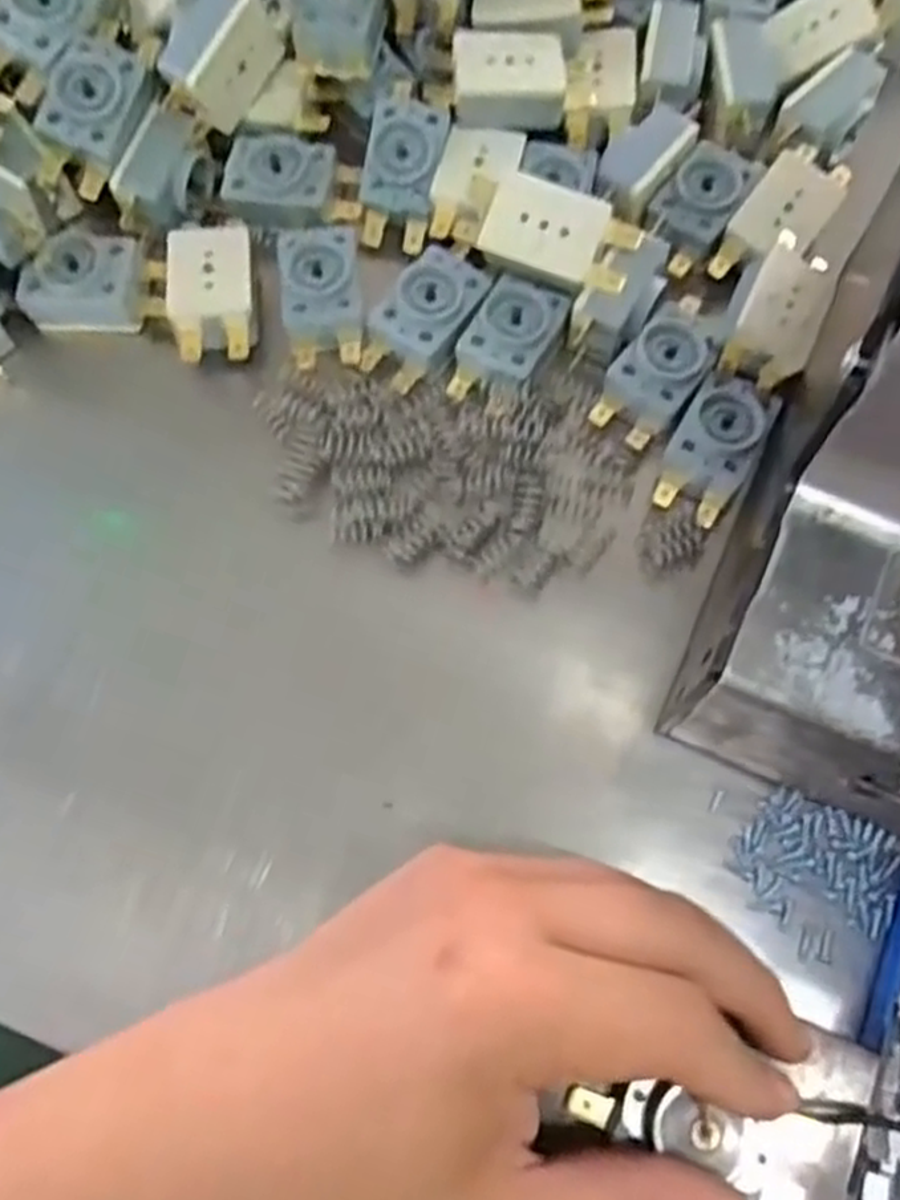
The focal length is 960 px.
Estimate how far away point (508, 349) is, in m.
0.315
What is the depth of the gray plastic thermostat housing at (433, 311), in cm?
32.0
